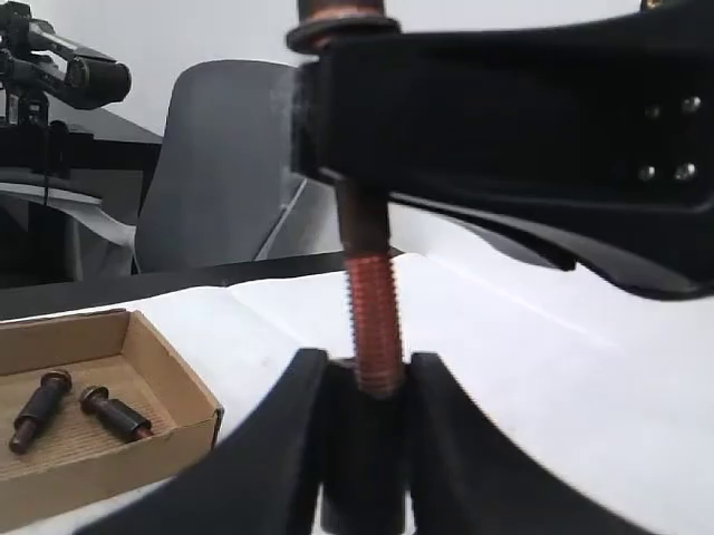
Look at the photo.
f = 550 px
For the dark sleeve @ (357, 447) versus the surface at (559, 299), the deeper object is the surface at (559, 299).
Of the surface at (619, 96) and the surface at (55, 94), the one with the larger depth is the surface at (55, 94).
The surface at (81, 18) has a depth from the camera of 173 centimeters.
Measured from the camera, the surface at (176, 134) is 119 centimeters away.
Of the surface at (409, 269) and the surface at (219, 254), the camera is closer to the surface at (409, 269).
